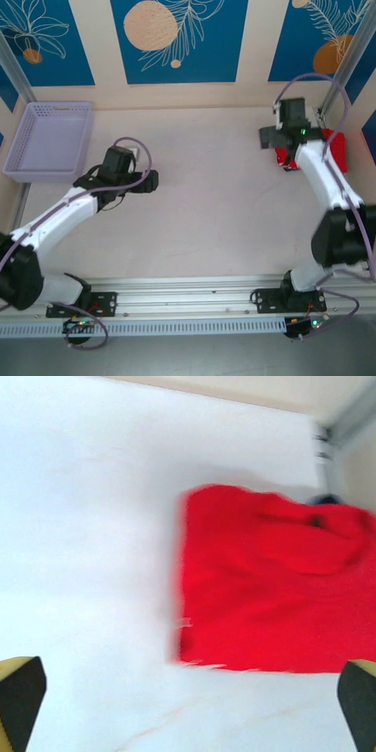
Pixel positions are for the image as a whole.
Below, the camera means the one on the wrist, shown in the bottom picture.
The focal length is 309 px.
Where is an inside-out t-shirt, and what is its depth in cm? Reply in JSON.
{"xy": [290, 580], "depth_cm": 29.0}
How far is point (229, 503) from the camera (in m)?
0.299
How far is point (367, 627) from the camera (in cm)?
30.5
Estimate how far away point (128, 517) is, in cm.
32.7
